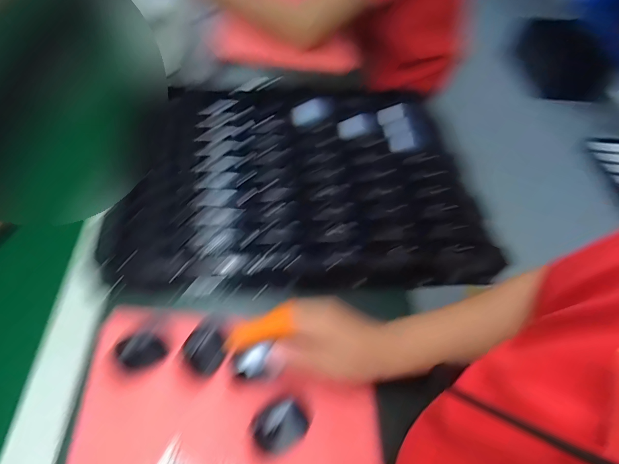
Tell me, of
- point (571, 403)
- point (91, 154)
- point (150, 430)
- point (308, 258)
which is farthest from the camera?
point (91, 154)

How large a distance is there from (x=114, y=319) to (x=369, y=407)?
0.846 ft

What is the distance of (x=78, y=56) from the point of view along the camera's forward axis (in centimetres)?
53.3

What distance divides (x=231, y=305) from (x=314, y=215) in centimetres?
14.7

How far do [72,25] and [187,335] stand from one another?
0.481 m

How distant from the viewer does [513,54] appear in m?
2.264

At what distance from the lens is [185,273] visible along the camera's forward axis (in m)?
0.405

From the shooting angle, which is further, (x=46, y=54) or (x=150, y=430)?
(x=46, y=54)

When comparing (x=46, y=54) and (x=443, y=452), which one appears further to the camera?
(x=46, y=54)

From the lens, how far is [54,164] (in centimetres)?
56.7

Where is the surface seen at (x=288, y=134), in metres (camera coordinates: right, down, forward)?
(-0.030, -0.137, 0.527)

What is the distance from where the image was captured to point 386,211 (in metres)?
0.489

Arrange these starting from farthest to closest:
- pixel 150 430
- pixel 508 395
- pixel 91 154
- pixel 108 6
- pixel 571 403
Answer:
1. pixel 91 154
2. pixel 108 6
3. pixel 150 430
4. pixel 508 395
5. pixel 571 403

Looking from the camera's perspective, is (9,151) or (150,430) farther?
(9,151)

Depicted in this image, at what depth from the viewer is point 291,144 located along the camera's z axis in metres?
0.521

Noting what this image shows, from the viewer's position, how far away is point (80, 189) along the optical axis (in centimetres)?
58.4

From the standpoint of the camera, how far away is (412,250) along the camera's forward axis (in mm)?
468

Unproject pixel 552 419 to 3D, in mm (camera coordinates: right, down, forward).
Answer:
(127, 98, 211)

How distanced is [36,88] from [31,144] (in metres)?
0.084

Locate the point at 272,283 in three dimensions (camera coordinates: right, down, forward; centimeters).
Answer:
(-4.3, 5.8, 42.5)

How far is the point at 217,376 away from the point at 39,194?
0.453 metres

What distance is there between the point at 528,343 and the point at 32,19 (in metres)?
0.696

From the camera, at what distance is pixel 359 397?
34.2 centimetres
